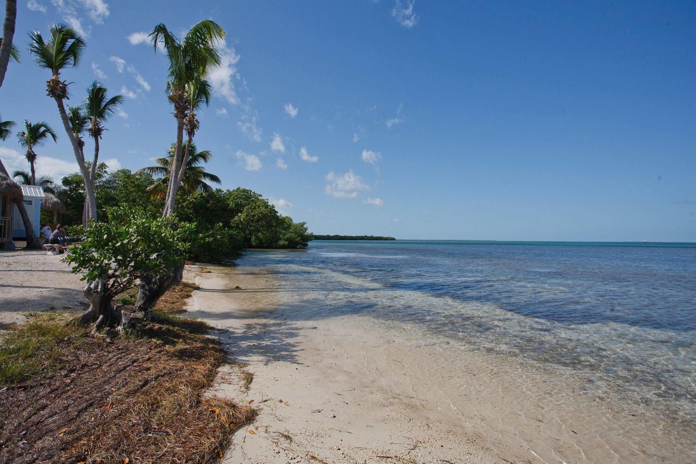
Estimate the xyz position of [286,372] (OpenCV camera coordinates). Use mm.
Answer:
(-900, 2058, 5090)

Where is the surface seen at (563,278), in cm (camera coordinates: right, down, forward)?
(1318, 285, 2122)

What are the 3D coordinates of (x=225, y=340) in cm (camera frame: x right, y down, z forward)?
(-230, 203, 649)

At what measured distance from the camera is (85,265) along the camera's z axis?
514 cm

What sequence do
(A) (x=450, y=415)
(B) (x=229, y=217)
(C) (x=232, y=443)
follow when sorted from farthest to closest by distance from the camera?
(B) (x=229, y=217) → (A) (x=450, y=415) → (C) (x=232, y=443)

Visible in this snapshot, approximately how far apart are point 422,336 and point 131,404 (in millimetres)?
5597

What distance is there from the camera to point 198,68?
12.0 m

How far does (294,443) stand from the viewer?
129 inches

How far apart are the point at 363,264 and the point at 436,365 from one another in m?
24.0

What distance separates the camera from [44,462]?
8.66 ft

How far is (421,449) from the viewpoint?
11.1ft

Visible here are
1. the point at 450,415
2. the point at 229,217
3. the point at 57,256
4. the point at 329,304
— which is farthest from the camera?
the point at 229,217

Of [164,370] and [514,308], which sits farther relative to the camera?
[514,308]

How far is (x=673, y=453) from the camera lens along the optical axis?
369 cm

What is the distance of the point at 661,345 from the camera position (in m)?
7.49

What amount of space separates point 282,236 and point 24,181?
32.5 metres

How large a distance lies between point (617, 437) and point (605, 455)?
0.54 m

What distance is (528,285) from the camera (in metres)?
17.3

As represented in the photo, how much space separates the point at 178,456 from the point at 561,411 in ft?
14.6

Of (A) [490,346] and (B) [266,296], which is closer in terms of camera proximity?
(A) [490,346]

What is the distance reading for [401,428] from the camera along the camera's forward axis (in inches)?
148

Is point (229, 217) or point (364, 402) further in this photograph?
point (229, 217)

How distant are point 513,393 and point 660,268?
1425 inches
